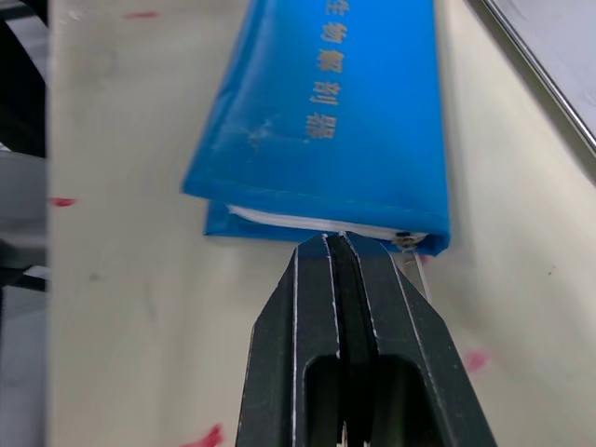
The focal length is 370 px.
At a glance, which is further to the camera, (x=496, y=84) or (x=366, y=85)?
(x=496, y=84)

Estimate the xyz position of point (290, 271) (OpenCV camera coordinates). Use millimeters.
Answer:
(-1, 10, 72)

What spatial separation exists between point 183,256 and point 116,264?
24 millimetres

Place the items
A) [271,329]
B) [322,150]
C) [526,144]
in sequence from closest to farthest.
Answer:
[271,329] → [322,150] → [526,144]

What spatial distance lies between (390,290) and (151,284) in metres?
0.095

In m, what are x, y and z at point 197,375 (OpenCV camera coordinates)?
(-0.032, 0.050, 0.116)

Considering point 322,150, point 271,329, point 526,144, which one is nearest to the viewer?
point 271,329

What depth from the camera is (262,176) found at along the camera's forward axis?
4.52 inches

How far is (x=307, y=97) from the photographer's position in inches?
5.24

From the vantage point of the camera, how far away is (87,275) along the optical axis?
0.129 metres

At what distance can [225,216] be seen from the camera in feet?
0.433

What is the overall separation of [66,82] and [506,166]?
0.676ft

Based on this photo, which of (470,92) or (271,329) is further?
(470,92)

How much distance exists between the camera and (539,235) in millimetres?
136

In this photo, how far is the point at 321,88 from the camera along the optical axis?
136 millimetres

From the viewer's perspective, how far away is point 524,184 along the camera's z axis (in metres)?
0.146

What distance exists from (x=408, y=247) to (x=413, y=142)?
37 mm

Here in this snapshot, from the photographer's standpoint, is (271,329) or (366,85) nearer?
(271,329)

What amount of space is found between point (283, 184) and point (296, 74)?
5.3 centimetres

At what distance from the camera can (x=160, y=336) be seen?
4.81 inches

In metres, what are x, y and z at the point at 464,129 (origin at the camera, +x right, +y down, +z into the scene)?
(0.074, -0.040, 0.159)

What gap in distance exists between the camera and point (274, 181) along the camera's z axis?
0.114 m

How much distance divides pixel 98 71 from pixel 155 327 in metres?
0.134
